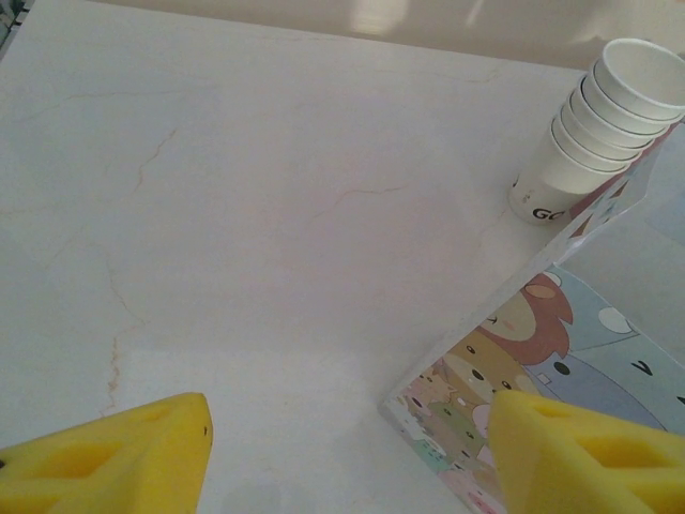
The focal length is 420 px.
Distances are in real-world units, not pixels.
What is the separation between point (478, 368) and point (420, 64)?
53.5 cm

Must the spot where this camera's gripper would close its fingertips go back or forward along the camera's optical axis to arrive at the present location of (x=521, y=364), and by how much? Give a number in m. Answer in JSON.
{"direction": "forward", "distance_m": 0.079}

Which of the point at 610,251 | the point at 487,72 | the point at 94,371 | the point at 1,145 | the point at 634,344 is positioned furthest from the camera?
the point at 487,72

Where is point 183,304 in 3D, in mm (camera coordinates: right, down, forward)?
(-144, 44, 379)

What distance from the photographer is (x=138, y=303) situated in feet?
1.222

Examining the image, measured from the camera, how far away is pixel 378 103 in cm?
55.6

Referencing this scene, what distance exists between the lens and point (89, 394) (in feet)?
1.084

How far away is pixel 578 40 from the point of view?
26.10 inches

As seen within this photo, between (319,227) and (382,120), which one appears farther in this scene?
(382,120)

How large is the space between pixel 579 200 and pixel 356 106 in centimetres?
29.0

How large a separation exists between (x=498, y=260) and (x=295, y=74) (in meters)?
0.353

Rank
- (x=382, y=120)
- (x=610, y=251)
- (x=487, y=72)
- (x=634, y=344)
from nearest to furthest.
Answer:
(x=634, y=344), (x=610, y=251), (x=382, y=120), (x=487, y=72)

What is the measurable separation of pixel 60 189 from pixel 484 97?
1.782 feet

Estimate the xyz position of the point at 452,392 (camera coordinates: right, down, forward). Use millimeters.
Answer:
(61, 76, 236)

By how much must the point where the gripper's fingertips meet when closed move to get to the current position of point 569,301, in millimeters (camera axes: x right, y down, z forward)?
(73, -20, 44)

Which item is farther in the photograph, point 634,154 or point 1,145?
point 1,145

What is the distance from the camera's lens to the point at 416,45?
2.159 feet

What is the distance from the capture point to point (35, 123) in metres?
0.451

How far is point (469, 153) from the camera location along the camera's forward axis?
0.539m

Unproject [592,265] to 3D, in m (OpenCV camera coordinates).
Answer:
(0.146, 0.005, 0.244)

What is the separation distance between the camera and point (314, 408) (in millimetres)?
353

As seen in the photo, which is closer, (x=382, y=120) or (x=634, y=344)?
(x=634, y=344)

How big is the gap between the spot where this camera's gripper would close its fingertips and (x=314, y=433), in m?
0.275

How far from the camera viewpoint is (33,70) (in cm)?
48.9

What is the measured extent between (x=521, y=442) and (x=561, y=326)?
0.081 m

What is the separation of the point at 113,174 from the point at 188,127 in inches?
3.89

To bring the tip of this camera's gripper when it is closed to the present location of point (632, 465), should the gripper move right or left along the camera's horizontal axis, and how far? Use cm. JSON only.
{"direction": "right", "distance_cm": 4.6}
